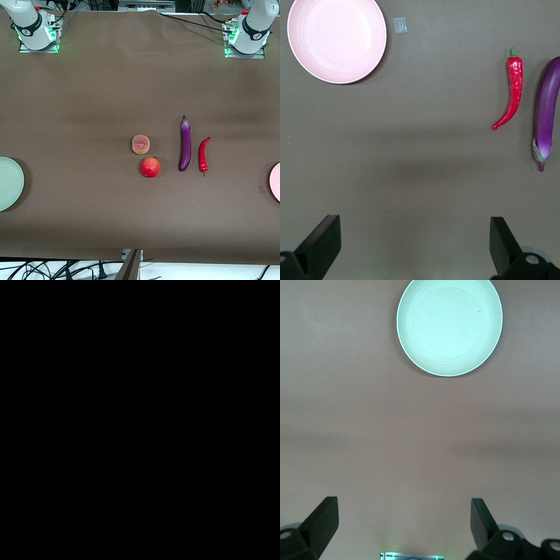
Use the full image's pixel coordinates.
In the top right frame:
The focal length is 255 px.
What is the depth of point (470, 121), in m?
0.569
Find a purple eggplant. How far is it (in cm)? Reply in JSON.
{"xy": [547, 105], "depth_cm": 52.5}
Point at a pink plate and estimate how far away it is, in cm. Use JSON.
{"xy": [337, 30], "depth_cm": 51.9}
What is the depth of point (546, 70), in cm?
52.5
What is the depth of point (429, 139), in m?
0.577
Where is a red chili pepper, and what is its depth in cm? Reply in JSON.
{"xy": [512, 90], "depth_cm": 53.8}
